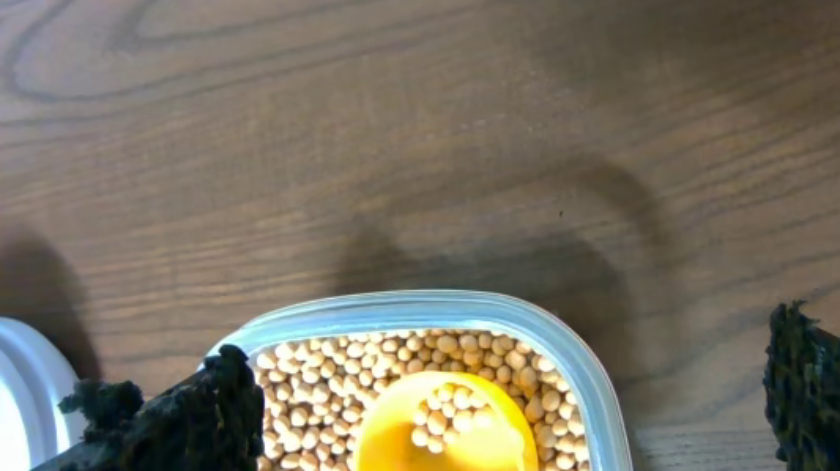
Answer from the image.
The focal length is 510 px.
how far from the scoop at (443,430) are the gripper tips right now
(in cm) Round it. Format: JSON
Answer:
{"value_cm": 11}
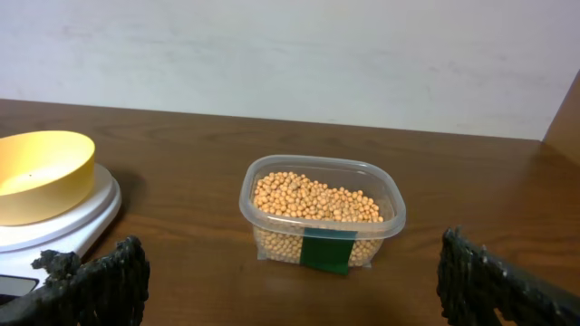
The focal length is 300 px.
how far from the green label at (328,250) are the gripper tips right now
(in cm) Round it. Format: JSON
Answer:
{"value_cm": 19}
